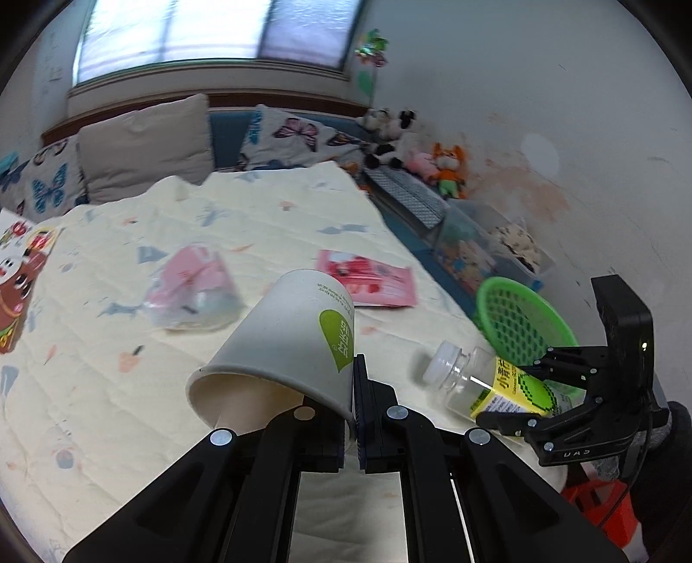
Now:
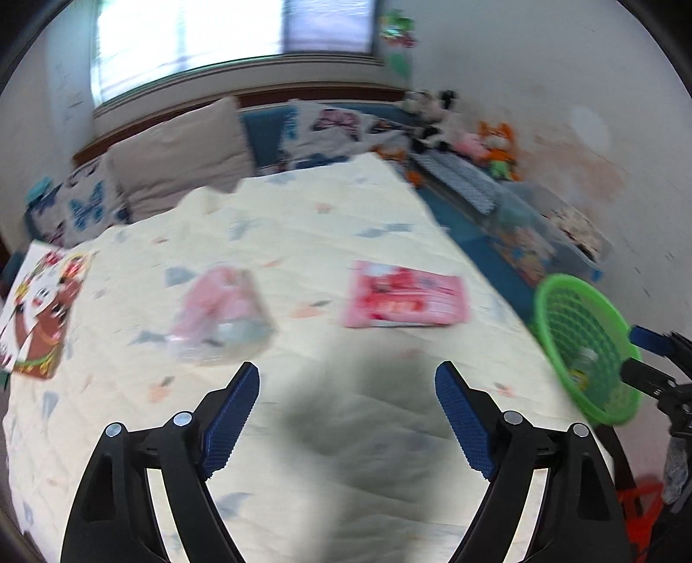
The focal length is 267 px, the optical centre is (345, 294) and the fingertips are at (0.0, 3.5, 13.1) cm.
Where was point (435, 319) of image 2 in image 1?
[388, 300]
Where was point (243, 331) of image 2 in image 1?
[217, 303]
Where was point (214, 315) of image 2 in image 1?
[190, 286]
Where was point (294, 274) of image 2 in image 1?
[260, 260]
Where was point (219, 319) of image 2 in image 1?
[197, 289]
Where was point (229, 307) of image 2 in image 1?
[206, 279]
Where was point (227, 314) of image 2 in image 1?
[205, 285]
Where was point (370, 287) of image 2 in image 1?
[331, 271]
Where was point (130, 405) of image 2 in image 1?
[99, 375]
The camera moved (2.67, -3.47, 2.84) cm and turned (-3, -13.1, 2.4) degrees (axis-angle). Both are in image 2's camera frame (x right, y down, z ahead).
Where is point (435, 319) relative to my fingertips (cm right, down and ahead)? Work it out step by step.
In image 1: (388, 300)
Lens distortion: small
Corrected for the turn = (388, 300) rotated by (3, 13.1, -2.4) degrees = (454, 283)
Disparity in y = 283 - 319 = -36 px
Pixels from centre = 283 - 294 = -11 px
Depth = (focal length * move down - pixels from centre * move ahead) / disparity = (267 * (-3.47) - (-11) * 2.84) / (-36) = (-926.49 - (-31.24)) / (-36) = -895.25 / (-36) = 24.9 cm
Right of the camera ~ 8.8 cm
Down from the camera ~ 2.4 cm
Offset = (right, down, depth) - fingertips = (8.8, 2.4, 24.9) - (0.0, 3.5, 13.1) = (8.8, -1.1, 11.8) cm
Would closing now pinch that exact spot? no
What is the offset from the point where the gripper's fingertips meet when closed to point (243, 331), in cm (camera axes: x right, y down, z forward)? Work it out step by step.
In image 1: (217, 303)
Lens distortion: too large to triangulate
Depth ~ 21.6 cm
Right of the camera ~ -8.7 cm
Down from the camera ~ 3.2 cm
Offset = (right, down, depth) - fingertips = (-8.7, 3.2, 21.6) - (0.0, 3.5, 13.1) = (-8.7, -0.3, 8.5) cm
Would closing now pinch that exact spot? no
